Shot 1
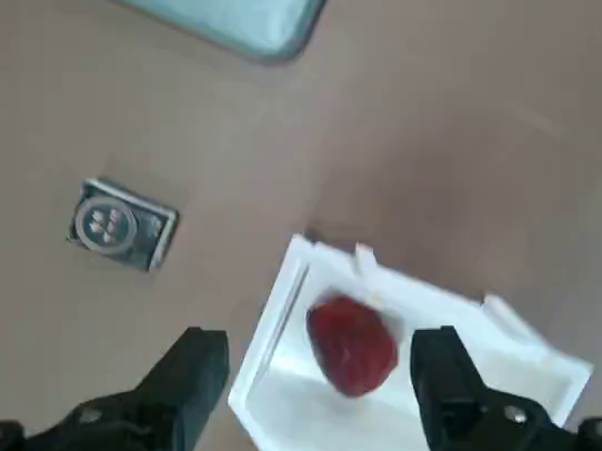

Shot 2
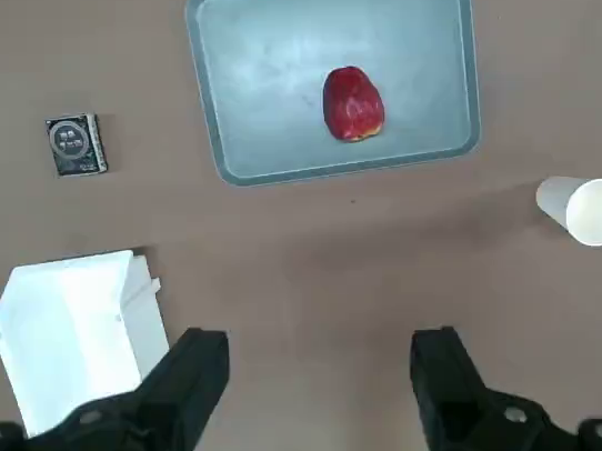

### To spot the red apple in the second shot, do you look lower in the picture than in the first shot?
No

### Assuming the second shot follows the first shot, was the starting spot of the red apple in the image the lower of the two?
Yes

